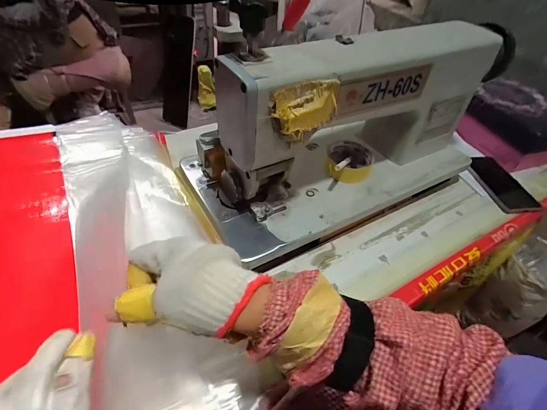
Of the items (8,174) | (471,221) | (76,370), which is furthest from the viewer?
(471,221)

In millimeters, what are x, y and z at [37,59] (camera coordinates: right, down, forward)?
(-890, -551, 1193)

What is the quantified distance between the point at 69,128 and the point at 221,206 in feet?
1.06

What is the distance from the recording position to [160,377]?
302mm

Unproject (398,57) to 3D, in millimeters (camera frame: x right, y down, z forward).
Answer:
(157, -186, 398)

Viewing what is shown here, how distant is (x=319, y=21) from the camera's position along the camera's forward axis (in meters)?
1.32

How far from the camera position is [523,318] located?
764 millimetres

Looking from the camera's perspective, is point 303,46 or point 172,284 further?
point 303,46

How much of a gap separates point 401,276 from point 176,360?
0.33 metres

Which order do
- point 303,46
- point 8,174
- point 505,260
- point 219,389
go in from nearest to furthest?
point 219,389
point 303,46
point 8,174
point 505,260

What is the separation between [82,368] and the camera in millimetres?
207

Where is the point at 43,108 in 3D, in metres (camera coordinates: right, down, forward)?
(-0.941, -0.394, 1.290)

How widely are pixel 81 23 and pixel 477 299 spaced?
5.428ft

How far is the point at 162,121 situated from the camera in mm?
2025

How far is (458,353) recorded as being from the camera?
229 millimetres

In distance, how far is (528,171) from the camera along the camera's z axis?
0.71 meters

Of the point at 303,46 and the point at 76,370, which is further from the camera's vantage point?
the point at 303,46

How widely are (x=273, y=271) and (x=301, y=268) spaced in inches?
1.72

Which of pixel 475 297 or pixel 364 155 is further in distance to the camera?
pixel 475 297

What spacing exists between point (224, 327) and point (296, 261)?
0.26 metres

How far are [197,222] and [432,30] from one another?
45.8 centimetres

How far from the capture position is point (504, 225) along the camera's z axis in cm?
55.9

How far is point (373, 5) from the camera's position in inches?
56.03
